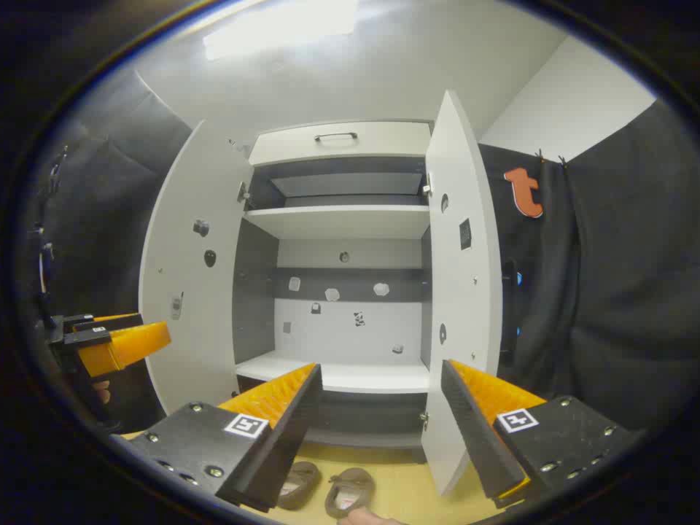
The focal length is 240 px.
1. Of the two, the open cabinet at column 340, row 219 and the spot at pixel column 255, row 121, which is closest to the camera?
The open cabinet at column 340, row 219
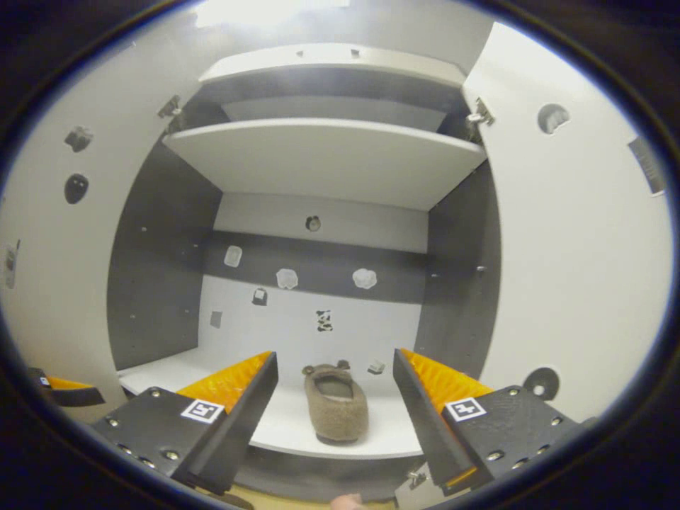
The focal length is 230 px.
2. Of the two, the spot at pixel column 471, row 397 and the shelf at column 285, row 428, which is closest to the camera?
The spot at pixel column 471, row 397
